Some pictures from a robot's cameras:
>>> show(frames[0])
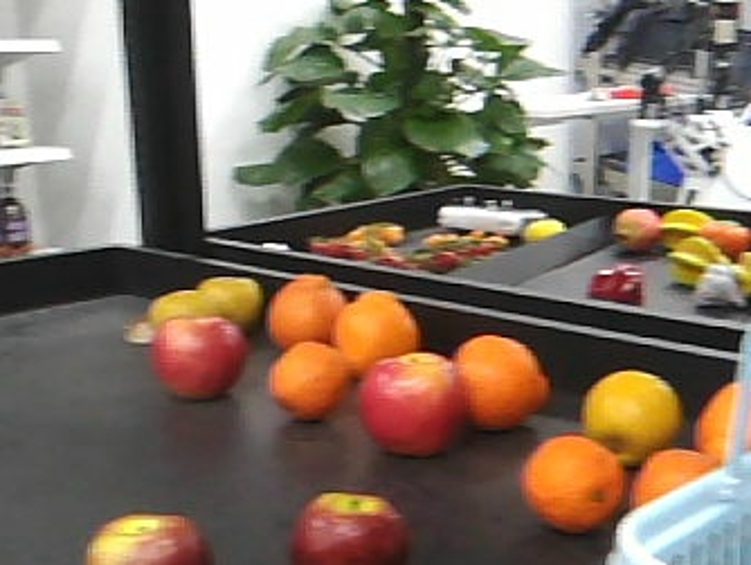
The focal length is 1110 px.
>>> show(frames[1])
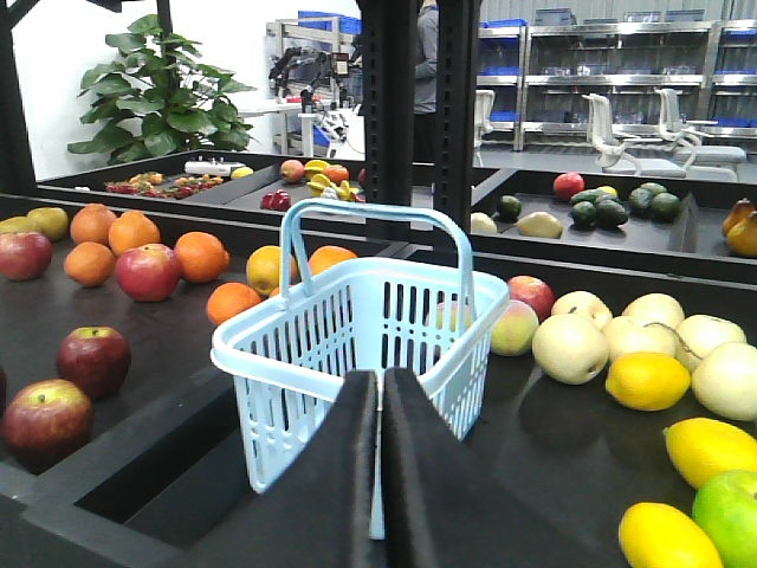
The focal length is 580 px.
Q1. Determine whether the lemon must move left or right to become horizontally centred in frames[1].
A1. left

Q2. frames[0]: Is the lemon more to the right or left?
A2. right

